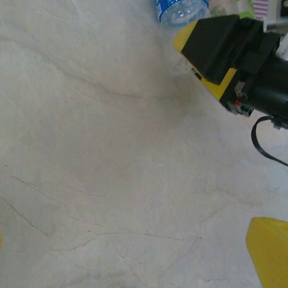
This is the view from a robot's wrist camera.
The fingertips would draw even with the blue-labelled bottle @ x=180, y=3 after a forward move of 27 centimeters.
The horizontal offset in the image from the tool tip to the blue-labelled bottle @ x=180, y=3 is 7 centimeters to the right.
